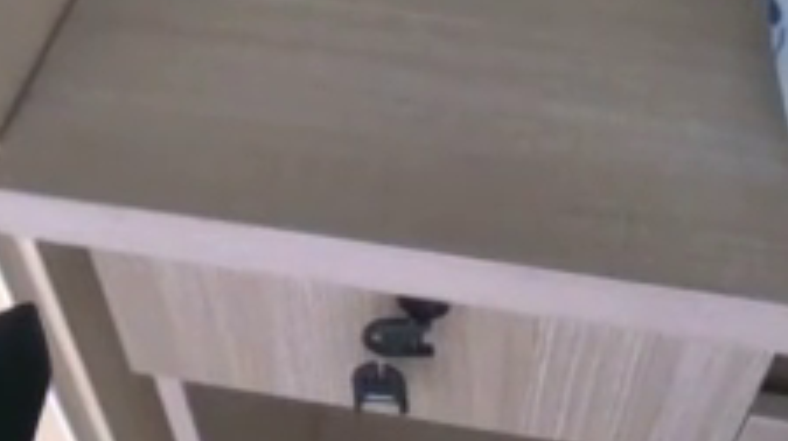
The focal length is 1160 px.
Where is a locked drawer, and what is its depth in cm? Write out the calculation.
Position in the image: (548, 379)
Endpoints: (112, 306), (748, 410)
Size in the image = √((748 - 112)² + (410 - 306)²) = 644 px
True size ≈ 28.6 cm
Distance = focal length · true size / size in the image = 1160 · 28.6 / 644 = 51.5 cm
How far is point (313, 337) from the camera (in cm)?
50.8
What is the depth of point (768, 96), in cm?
47.2
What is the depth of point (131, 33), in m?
0.489
